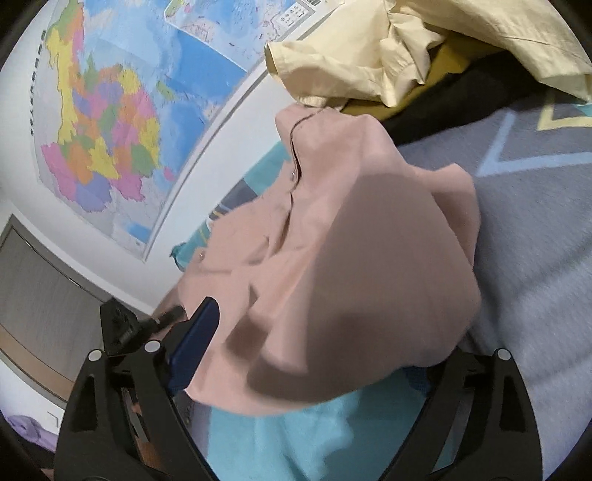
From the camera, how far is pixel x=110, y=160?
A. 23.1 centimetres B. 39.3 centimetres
B
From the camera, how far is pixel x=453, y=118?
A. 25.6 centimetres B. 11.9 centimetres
B
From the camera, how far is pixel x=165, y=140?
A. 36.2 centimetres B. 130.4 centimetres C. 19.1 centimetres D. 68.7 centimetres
A
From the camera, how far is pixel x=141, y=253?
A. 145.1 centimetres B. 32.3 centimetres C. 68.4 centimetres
C
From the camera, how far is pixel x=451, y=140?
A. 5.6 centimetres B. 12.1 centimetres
B
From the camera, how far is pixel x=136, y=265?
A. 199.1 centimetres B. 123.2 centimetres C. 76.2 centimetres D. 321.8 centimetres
C
